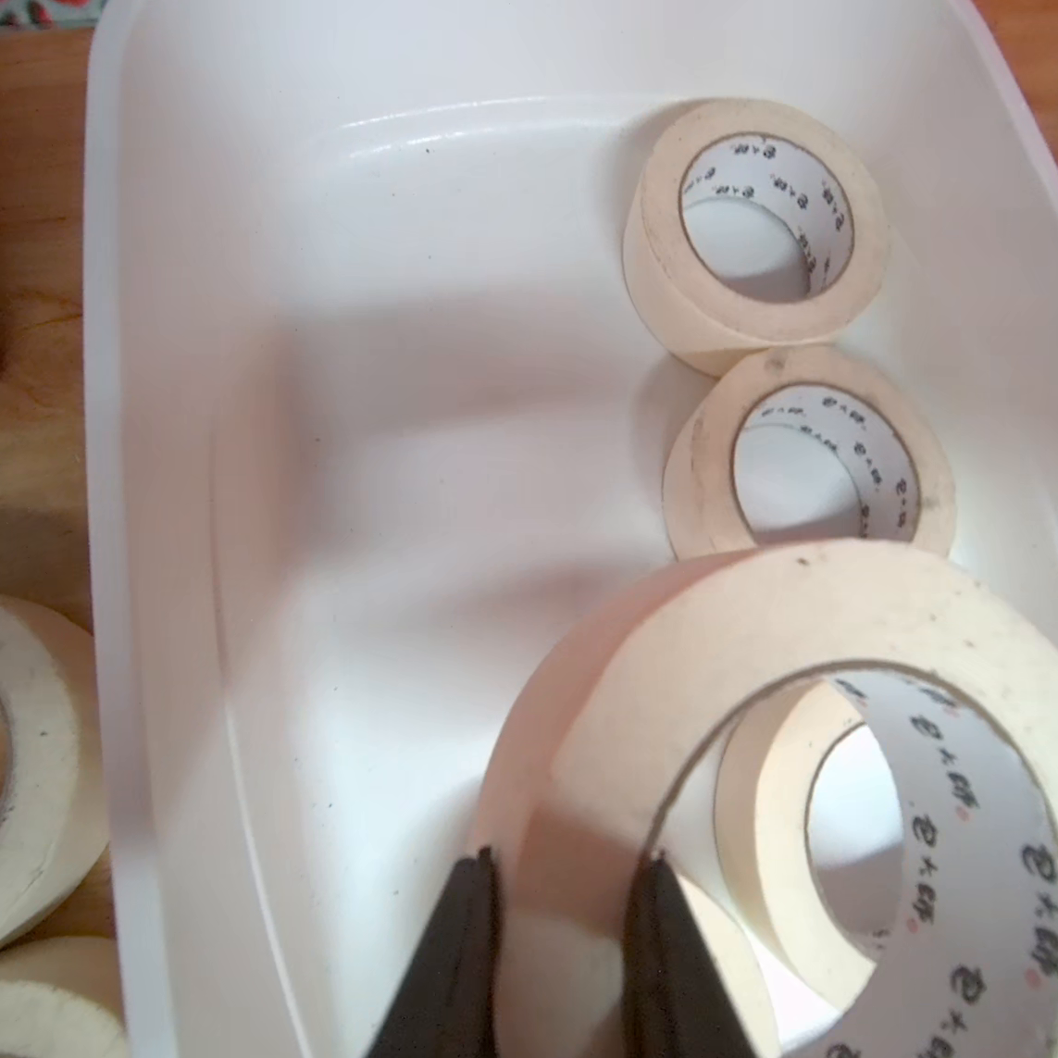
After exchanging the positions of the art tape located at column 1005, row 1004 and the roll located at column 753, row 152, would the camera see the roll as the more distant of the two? no
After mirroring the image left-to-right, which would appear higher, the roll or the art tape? the roll
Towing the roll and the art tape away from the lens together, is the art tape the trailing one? yes
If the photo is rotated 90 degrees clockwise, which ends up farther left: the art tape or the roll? the art tape
